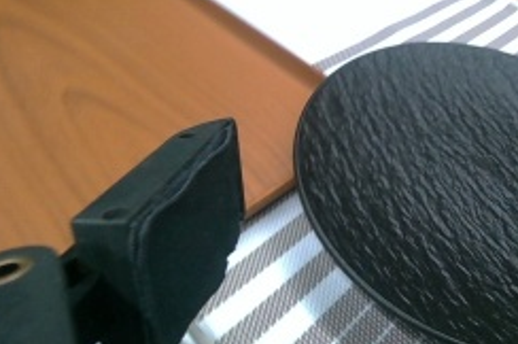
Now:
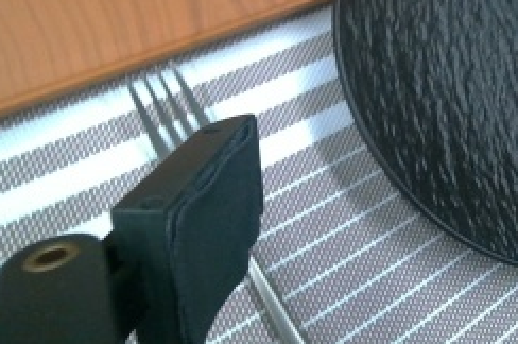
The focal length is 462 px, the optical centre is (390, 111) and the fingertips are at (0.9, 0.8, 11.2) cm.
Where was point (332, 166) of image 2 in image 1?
[341, 338]
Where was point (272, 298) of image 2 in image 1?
out of view
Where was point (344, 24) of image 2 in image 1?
[311, 194]
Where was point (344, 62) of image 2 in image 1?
[321, 225]
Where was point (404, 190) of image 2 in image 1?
[417, 325]
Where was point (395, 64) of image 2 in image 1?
[369, 215]
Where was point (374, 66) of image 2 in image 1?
[350, 222]
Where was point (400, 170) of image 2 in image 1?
[407, 307]
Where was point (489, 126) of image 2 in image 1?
[478, 243]
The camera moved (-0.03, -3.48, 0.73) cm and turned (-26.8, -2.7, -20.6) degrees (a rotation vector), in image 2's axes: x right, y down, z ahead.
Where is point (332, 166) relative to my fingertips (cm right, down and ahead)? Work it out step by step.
Match in image 1: (341, 338)
Lens distortion: small
Without the rotation = (341, 338) rotated by (26.8, 2.7, 20.6) degrees = (334, 85)
Parallax in y = 85 − 166 = -81 px
Pixels from centre = 85 − 111 = -26 px
Depth = (focal length × move down − pixels from centre × move ahead) / parallax = (462 × (-3.48) − (-26) × 0.73) / (-81) = (-1607.76 − (-18.98)) / (-81) = -1588.78 / (-81) = 19.6 cm
Right of the camera = (x − centre x) × depth / focal length = (332 − 390) × 19.6 / 462 = -2.5 cm
Down from the camera = (y − centre y) × depth / focal length = (166 − 111) × 19.6 / 462 = 2.3 cm
From the fingertips = (right, down, depth) − fingertips = (-2.5, 2.3, 19.6) − (0.9, 0.8, 11.2) = (-3.4, 1.5, 8.4) cm
Between the fingers? no
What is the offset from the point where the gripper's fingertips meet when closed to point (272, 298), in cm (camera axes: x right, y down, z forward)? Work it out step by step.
Match in image 1: out of view, so can't triangulate
Depth ≈ 17.7 cm
Right of the camera = (x − centre x) × depth / focal length = (272 − 390) × 17.7 / 462 = -4.5 cm
Down from the camera = (y − centre y) × depth / focal length = (298 − 111) × 17.7 / 462 = 7.2 cm
From the fingertips = (right, down, depth) − fingertips = (-4.5, 7.2, 17.7) − (0.9, 0.8, 11.2) = (-5.4, 6.4, 6.5) cm
Between the fingers? no
